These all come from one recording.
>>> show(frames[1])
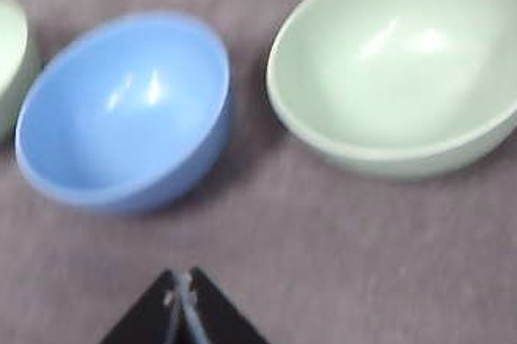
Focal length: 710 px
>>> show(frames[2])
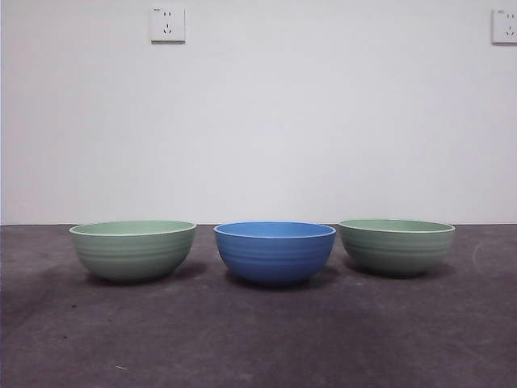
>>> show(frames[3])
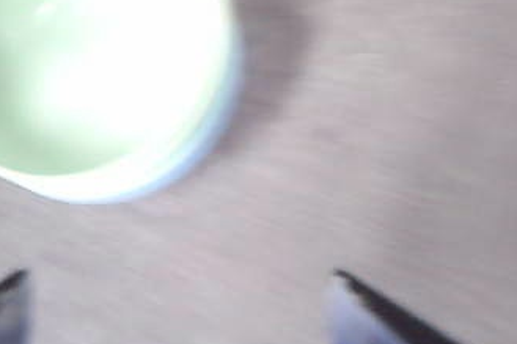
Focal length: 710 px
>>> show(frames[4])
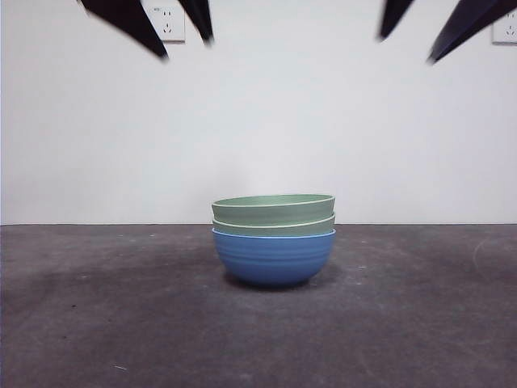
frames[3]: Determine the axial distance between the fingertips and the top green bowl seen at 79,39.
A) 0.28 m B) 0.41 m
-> A
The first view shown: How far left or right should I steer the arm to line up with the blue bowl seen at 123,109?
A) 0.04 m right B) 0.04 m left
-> B
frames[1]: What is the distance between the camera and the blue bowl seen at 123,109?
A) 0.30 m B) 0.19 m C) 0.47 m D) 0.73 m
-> C
